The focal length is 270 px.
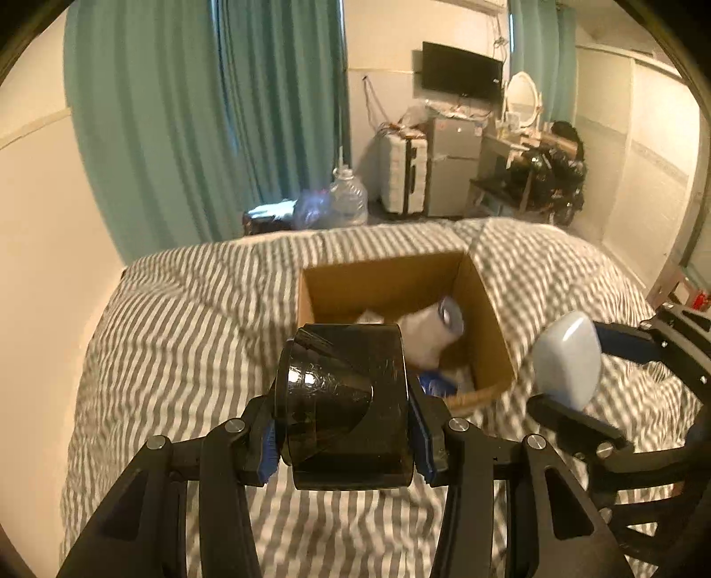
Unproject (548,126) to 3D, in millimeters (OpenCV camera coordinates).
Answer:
(1903, -1650, 1601)

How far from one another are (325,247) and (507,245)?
34.9 cm

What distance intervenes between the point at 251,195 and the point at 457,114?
177.8 cm

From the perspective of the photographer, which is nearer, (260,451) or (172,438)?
(260,451)

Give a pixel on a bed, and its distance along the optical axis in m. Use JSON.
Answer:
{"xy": [186, 320], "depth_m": 0.376}

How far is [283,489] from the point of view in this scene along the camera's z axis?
21.9 centimetres

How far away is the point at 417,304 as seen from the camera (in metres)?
0.411

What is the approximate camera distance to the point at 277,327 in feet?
1.288

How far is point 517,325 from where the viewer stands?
33.6 centimetres

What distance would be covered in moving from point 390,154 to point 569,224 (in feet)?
6.485

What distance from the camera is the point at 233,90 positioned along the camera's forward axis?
1.480 metres

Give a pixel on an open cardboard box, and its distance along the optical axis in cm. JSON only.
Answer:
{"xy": [484, 320], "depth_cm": 29.5}

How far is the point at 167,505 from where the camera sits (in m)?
0.046

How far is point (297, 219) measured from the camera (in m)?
1.851

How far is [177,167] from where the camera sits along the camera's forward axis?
103.7 cm

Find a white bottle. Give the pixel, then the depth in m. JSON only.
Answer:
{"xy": [426, 334], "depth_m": 0.309}

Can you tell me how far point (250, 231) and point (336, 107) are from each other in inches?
47.48

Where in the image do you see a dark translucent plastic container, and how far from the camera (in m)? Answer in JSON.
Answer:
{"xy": [342, 400], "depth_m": 0.091}

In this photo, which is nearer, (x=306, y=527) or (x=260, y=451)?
(x=260, y=451)

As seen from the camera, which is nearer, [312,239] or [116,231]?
[312,239]

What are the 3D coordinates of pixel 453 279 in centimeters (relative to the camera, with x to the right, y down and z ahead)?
(15.7, -3.5, 37.2)
